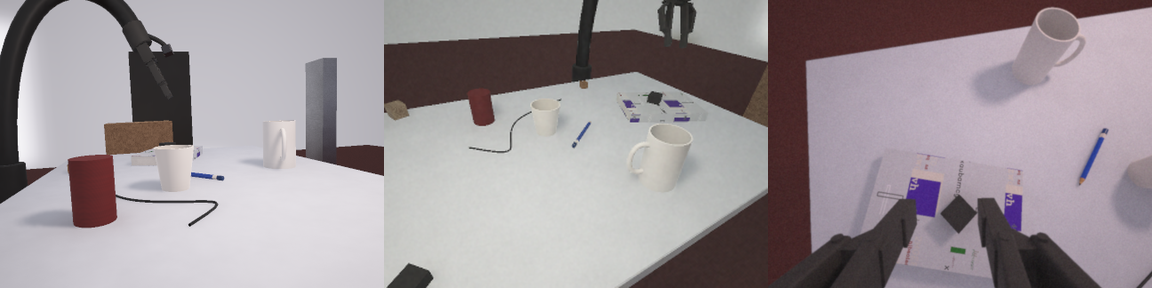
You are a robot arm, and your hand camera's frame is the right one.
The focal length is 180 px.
Guess how far the spot at pixel <925, 133> is from the lens. A rough figure will do.
0.34 m
Between the block near <958, 213> and the pencil near <1093, 155>, what's closest to the camera?
the block
depth of the cup near <1149, 171>
A rough figure will do.
0.31 m
Along the viewing direction, how far away is the mug near <1046, 48>? A rough figure will do.
0.31 m
Camera-to-spot at pixel <770, 221> range? A rough figure will do.
0.79 m
